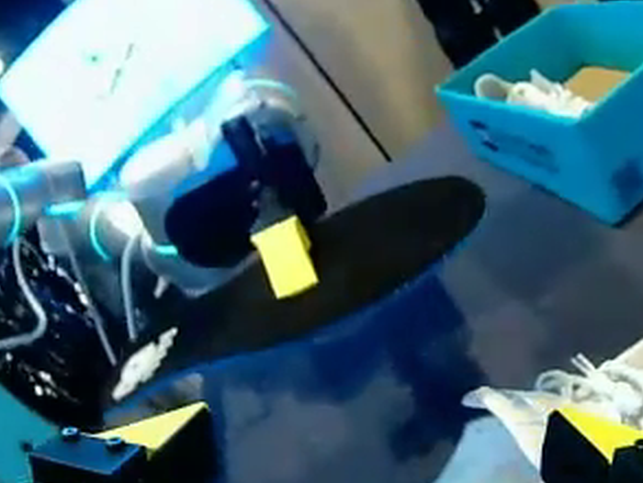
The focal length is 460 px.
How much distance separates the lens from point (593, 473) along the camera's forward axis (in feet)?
0.235

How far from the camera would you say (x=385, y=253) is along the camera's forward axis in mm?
217

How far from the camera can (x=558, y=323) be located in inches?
16.11

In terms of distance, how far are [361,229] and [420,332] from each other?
0.336 metres

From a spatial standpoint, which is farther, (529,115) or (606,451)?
(529,115)

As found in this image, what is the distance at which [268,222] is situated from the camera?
250mm

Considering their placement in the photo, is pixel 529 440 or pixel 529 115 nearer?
pixel 529 440

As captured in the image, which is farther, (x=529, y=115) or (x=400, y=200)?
(x=529, y=115)

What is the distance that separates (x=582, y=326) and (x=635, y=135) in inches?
8.41

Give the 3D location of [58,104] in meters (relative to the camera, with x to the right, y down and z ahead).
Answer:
(-1.105, -0.558, 1.633)

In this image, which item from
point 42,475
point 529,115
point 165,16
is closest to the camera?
point 42,475

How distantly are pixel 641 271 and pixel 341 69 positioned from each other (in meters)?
1.746

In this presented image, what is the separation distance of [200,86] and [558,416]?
6.216 ft

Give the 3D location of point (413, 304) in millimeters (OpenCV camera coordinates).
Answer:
(119, 82, 590)

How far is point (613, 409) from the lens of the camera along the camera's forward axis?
22.5 cm

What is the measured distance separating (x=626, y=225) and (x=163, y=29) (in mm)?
1776

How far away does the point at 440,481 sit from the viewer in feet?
0.922

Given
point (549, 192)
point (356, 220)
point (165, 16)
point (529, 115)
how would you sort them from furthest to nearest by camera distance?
1. point (165, 16)
2. point (549, 192)
3. point (529, 115)
4. point (356, 220)

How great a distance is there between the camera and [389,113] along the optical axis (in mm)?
2020

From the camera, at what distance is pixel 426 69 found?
2.027 meters

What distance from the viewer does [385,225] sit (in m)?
0.234

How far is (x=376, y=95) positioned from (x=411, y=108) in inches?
7.36

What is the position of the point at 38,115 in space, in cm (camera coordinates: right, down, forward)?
(-120.2, -51.9, 162.6)
